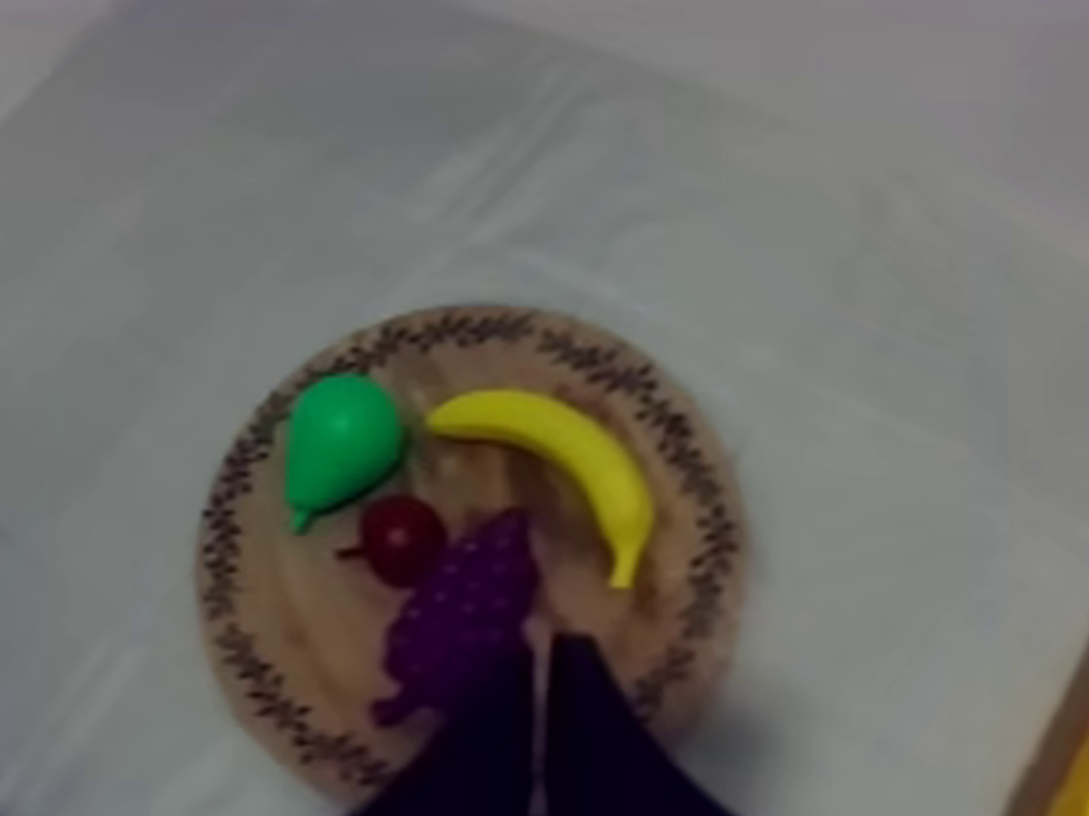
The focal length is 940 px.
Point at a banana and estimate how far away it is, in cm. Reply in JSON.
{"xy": [522, 419], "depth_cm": 49.3}
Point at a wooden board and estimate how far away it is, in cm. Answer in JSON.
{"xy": [300, 611], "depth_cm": 49.2}
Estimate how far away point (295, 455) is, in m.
0.49
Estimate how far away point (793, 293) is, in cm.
55.9
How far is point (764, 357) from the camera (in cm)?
54.1
